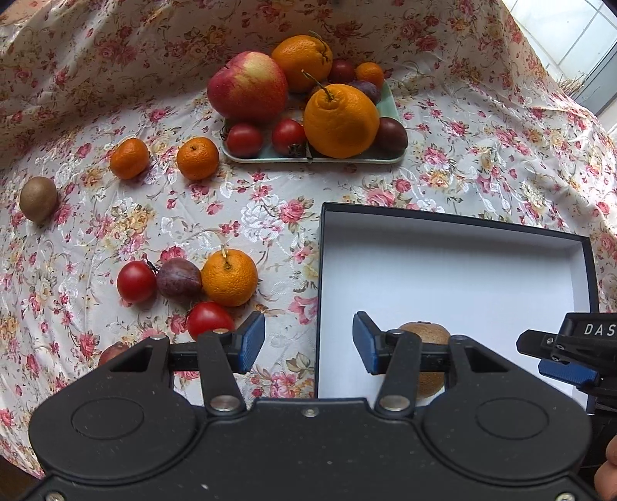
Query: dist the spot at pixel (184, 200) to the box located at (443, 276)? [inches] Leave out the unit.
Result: 9.6
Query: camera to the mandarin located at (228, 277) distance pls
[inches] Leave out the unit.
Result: 7.6
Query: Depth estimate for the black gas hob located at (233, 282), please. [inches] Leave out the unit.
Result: not found
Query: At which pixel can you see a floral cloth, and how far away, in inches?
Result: (463, 162), 11.0 inches
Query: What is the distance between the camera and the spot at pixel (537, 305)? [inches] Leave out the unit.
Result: 9.2
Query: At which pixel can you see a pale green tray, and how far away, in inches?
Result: (309, 157), 9.8 inches
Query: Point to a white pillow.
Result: not in this picture
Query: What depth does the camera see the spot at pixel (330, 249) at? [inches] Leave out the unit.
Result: 9.3
